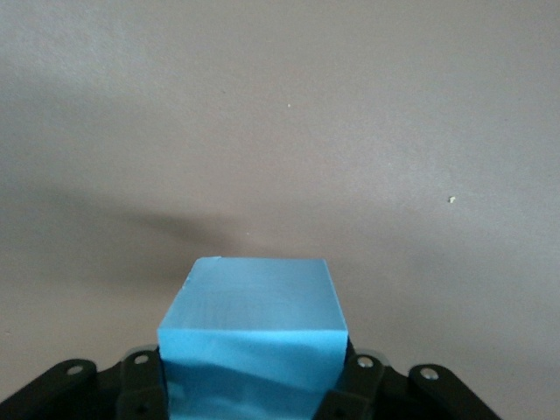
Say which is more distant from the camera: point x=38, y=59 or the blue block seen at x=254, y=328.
point x=38, y=59

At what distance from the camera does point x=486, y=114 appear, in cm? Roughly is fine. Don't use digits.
twenty-five centimetres

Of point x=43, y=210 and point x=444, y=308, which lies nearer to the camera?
point x=43, y=210

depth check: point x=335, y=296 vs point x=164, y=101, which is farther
point x=164, y=101

